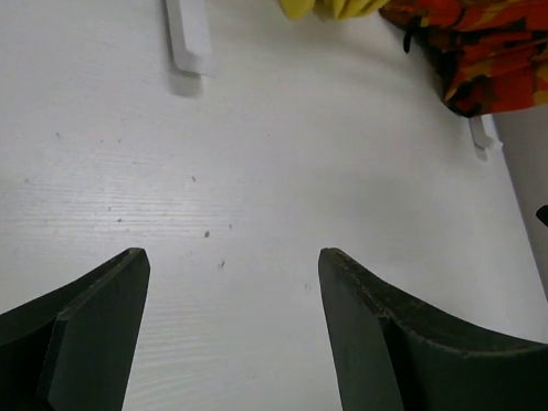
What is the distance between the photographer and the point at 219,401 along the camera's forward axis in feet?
0.98

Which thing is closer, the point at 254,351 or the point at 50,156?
the point at 50,156

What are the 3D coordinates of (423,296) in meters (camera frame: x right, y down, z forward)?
(0.162, 0.099, 0.479)

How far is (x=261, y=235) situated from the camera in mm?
368

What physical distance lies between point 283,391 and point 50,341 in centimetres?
28.8

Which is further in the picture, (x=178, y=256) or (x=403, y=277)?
(x=403, y=277)

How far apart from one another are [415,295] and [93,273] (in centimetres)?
41.7

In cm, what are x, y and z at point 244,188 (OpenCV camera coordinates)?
(-2.6, -1.5, 37.4)

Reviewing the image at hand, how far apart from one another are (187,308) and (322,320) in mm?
130

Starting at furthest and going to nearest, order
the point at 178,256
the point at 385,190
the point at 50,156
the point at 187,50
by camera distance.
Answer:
the point at 385,190, the point at 187,50, the point at 178,256, the point at 50,156

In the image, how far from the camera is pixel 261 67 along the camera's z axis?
43.4 cm

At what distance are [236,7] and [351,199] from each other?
0.23 meters

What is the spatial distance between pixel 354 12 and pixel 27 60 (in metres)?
0.36

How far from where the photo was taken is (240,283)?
34.1 cm

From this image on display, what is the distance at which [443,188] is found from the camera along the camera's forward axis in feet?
1.89

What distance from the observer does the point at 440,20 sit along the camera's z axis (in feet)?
1.95

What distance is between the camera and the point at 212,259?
33.3 cm

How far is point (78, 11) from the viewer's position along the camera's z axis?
32.7 centimetres

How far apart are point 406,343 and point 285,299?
296mm

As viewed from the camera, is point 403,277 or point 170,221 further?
point 403,277

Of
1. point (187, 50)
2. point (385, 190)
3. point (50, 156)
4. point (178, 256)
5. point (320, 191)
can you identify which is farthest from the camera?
point (385, 190)

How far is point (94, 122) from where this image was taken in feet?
1.01

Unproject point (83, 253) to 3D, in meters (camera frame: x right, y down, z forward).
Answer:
(-0.125, 0.031, 0.275)
